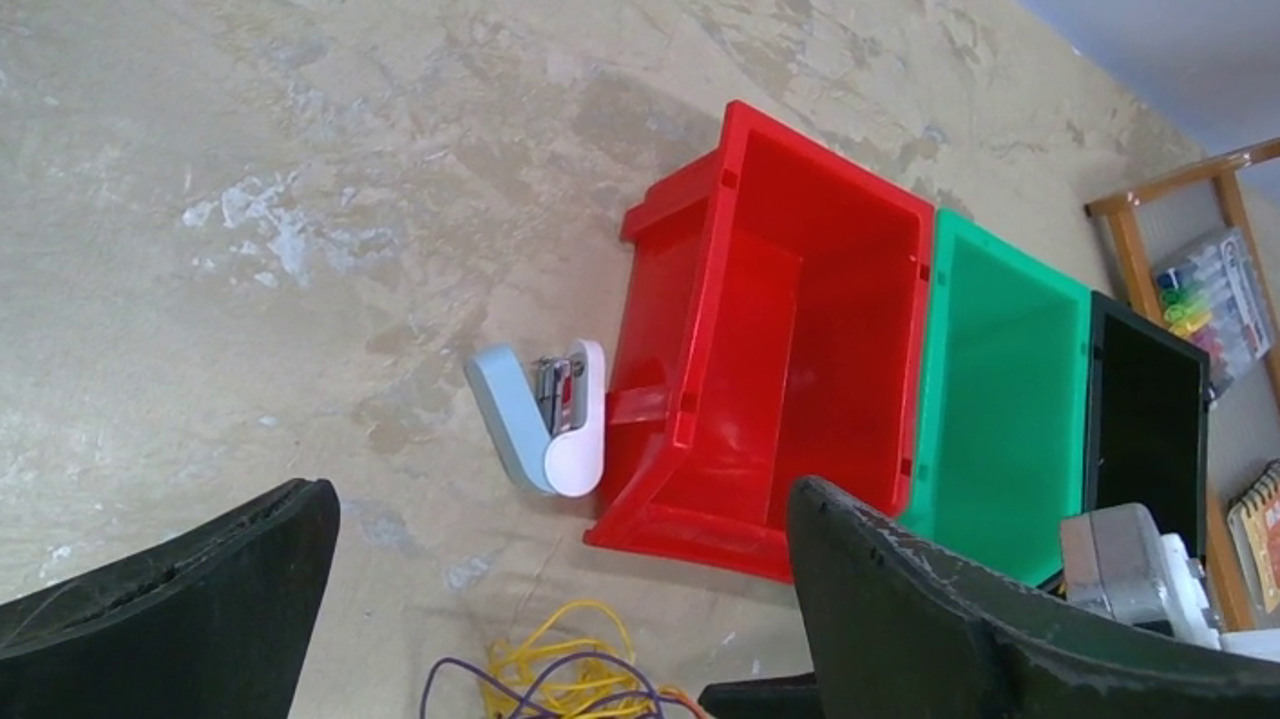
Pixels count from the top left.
The physical length of the red bin at pixel (770, 337) comes to roughly nineteen centimetres.
distance from the red bin at pixel (770, 337) to the green bin at pixel (1011, 312) is roughly fourteen centimetres
The range from the camera to the green bin at pixel (1011, 312) is forty-three centimetres.
The range from the camera to the red bin at pixel (770, 337) is forty centimetres.
To fit around the red bin at pixel (770, 337), the fingers should spread thirteen centimetres.
